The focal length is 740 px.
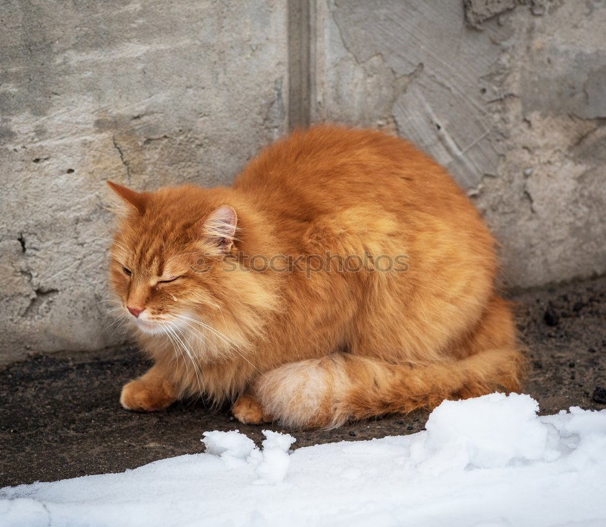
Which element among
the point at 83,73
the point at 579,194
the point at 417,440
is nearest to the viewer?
the point at 417,440

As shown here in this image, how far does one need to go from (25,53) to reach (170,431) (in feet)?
5.60

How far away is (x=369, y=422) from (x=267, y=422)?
429 mm

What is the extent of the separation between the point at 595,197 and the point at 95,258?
2.76 meters

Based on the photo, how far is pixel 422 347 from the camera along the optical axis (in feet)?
10.5

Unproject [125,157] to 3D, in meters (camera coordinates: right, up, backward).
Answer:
(-0.83, 0.49, -3.41)

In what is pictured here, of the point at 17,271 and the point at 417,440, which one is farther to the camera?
the point at 17,271

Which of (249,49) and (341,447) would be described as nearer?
(341,447)

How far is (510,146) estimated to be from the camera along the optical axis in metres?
3.93

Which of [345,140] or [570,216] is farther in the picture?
[570,216]

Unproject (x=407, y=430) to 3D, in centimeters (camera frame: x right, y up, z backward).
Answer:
(42, -67, -295)

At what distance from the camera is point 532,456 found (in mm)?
2476

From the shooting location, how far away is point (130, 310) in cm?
285

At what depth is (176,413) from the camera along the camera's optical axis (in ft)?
10.7

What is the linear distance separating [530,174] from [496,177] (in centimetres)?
20

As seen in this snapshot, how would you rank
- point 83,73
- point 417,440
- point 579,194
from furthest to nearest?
point 579,194, point 83,73, point 417,440

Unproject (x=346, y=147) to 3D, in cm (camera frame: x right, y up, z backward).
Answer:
(20, 52, -331)

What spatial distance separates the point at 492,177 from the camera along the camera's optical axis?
3.97 metres

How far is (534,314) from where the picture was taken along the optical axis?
13.4ft

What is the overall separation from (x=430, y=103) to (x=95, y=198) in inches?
68.0

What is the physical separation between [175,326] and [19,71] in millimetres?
1297

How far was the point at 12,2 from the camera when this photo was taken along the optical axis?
304 centimetres

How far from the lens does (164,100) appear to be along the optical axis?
3.39m
